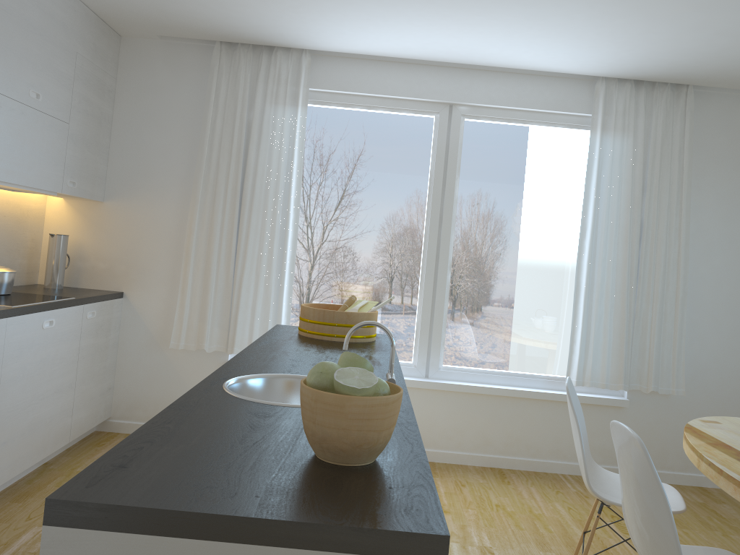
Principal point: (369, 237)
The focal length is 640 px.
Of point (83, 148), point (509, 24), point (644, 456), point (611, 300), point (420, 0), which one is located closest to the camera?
point (644, 456)

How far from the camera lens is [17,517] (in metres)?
2.95

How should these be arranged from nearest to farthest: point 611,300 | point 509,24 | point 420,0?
point 420,0 → point 509,24 → point 611,300

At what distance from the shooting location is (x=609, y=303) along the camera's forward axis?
4267mm

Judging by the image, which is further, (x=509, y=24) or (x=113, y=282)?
(x=113, y=282)

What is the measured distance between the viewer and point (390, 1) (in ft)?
11.1

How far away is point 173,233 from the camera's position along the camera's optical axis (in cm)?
438

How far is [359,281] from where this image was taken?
447 centimetres

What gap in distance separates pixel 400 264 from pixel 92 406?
2.20 metres

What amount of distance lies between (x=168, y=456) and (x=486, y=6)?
286 centimetres

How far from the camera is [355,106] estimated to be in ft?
14.7

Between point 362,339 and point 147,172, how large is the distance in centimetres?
226

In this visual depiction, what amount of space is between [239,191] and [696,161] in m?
3.14

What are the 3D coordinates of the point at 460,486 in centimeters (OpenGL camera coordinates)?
(55, -152, -390)

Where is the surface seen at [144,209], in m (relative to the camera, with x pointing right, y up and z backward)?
(-1.55, 0.19, -4.39)

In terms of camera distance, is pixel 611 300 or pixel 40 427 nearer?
pixel 40 427

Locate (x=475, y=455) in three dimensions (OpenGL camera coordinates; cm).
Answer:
(72, -148, -434)

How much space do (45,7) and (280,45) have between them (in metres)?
1.43

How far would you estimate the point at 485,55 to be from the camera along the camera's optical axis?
4.11 meters

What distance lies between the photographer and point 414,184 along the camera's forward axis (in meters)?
4.49

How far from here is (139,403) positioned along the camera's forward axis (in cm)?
435

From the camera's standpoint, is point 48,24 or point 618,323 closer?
point 48,24

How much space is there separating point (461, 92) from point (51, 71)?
2551 millimetres
